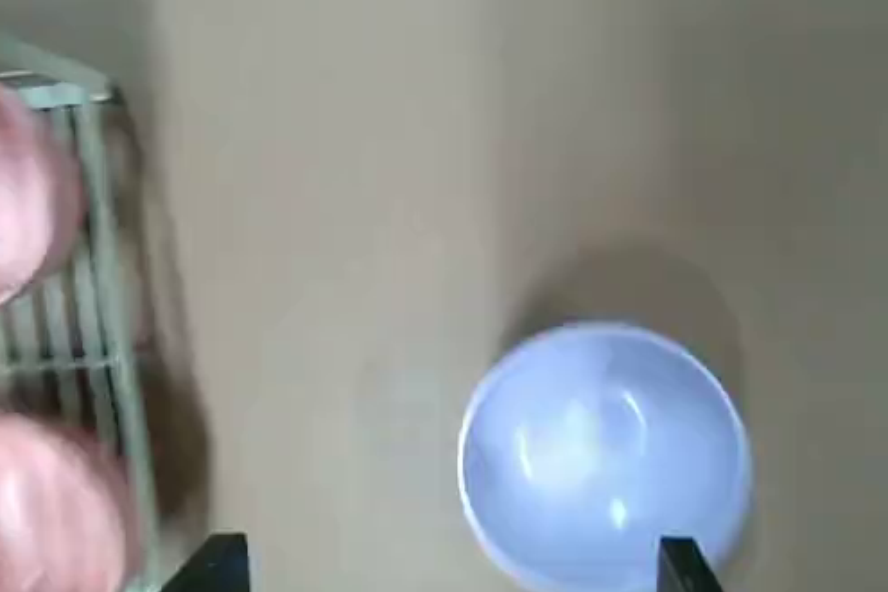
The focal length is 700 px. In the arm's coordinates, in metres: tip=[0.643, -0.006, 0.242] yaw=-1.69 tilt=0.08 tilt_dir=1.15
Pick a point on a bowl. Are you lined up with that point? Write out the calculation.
Bowl: at (605, 445)
Spot straight below the gripper: (519, 375)
Offset right in the picture ≈ 0.044 m
Offset up in the picture ≈ -0.031 m
Picture right, in the arm's axes = (cos(yaw), sin(yaw)) = (cos(-1.69), sin(-1.69)) = (-0.119, -0.993)
Picture up, in the arm's axes = (-sin(yaw), cos(yaw)) = (0.993, -0.119)
Move = offset right * picture right + offset up * picture up = 0.044 * (-0.119, -0.993) + (-0.031) * (0.993, -0.119) = (-0.036, -0.040) m
Goal = tip + move = (0.643, -0.006) + (-0.036, -0.040) = (0.607, -0.046) m
Distance to move = sqrt((-0.036)^2 + (-0.040)^2) = 0.054 m
Lined up (within 0.02 m)? 0.054 >= 0.02, so no
